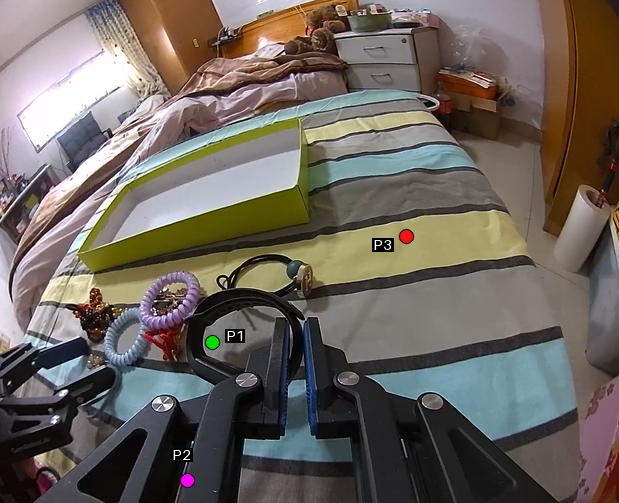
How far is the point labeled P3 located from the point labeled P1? 14.5 centimetres
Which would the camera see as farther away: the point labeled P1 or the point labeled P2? The point labeled P1
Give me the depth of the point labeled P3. 17.5 centimetres
